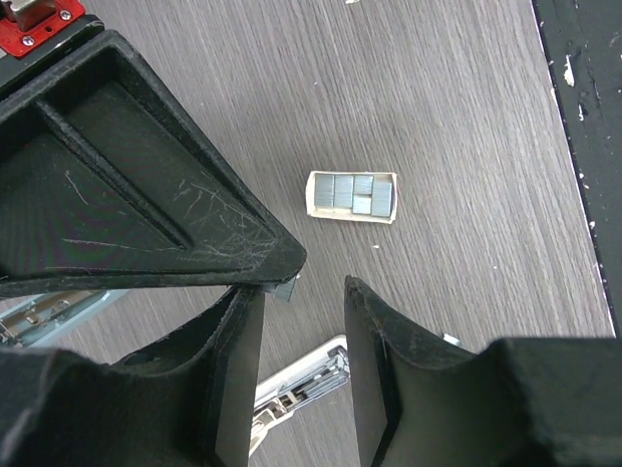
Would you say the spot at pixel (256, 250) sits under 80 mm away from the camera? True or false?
false
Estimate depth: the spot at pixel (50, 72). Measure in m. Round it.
0.08 m
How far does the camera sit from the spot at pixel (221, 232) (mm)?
112 mm
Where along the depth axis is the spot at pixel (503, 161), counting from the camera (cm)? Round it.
24 cm
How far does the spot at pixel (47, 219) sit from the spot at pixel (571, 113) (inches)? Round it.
10 in
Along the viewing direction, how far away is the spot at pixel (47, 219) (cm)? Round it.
9 cm
